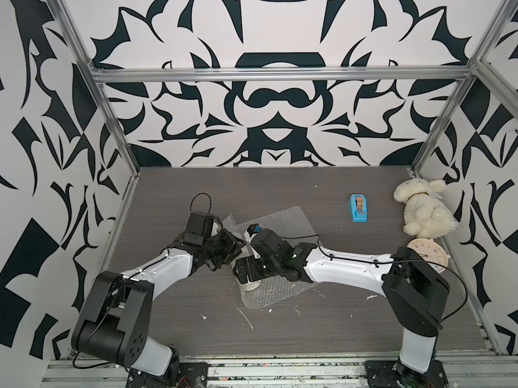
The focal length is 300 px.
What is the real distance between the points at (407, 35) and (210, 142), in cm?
74.9
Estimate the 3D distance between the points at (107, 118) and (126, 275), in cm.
76.0
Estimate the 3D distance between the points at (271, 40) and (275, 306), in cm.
78.7
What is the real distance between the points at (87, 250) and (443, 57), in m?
1.27
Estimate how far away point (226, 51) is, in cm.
91.4
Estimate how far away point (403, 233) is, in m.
1.01
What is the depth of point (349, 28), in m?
0.86
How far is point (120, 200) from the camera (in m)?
1.19
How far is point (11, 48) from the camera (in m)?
0.70
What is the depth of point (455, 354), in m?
0.81
